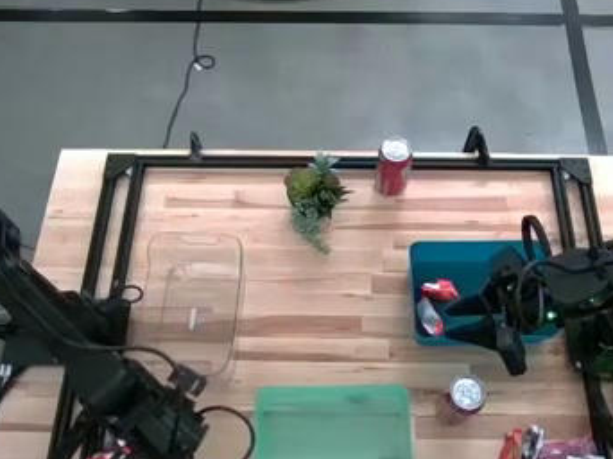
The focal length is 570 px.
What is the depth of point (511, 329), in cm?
67.0
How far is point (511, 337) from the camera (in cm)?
65.9
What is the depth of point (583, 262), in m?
0.610
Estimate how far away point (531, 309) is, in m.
0.697
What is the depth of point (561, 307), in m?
0.683
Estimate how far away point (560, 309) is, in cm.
68.5
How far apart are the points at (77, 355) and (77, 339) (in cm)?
1.9
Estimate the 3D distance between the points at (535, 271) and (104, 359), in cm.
54.2
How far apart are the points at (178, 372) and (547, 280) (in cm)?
55.7
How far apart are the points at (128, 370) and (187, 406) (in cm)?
20.9
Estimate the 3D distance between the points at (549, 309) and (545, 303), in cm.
0.8
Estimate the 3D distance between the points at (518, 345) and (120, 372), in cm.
47.6
